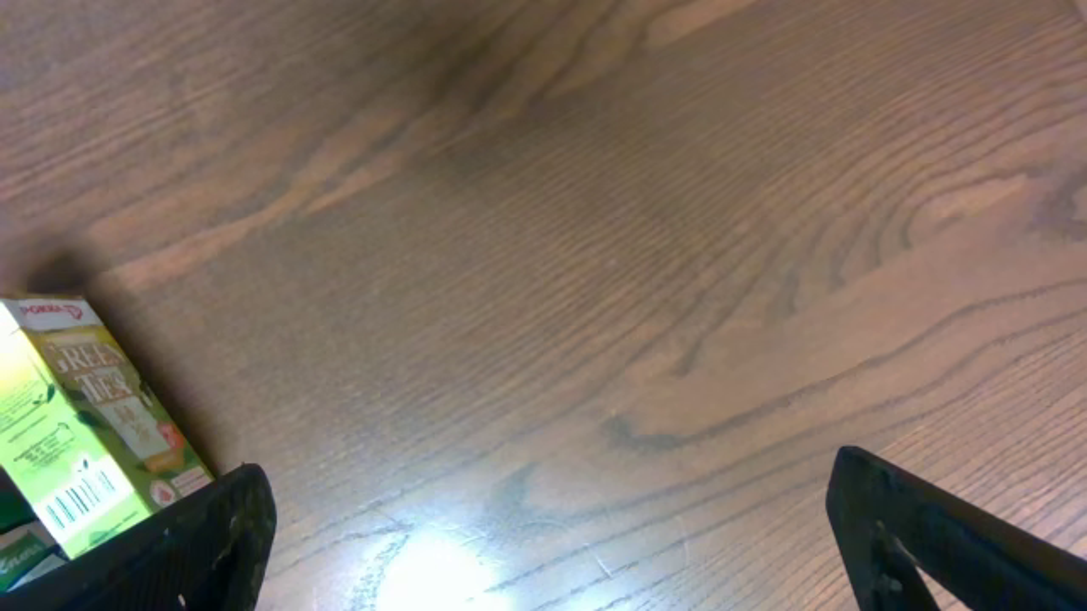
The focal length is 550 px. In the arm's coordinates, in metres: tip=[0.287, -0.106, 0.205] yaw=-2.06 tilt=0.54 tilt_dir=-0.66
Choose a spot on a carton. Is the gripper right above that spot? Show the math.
Carton: pixel (99, 460)
Going straight down, the gripper lands at: (501, 404)
Error right in the picture ~ -0.175 m
Error up in the picture ~ -0.020 m
Picture right, in the arm's axes = (cos(yaw), sin(yaw)) = (cos(-2.06), sin(-2.06)) = (-0.470, -0.883)
Picture up, in the arm's axes = (-sin(yaw), cos(yaw)) = (0.883, -0.470)
Move = error right * picture right + error up * picture up = -0.175 * (-0.470, -0.883) + (-0.020) * (0.883, -0.470) = (0.065, 0.164) m
New position = tip + move = (0.287, -0.106) + (0.065, 0.164) = (0.352, 0.058) m
Length of the move = sqrt(0.065**2 + 0.164**2) = 0.176 m
Lined up (within 0.02 m)? 0.176 >= 0.02, so no
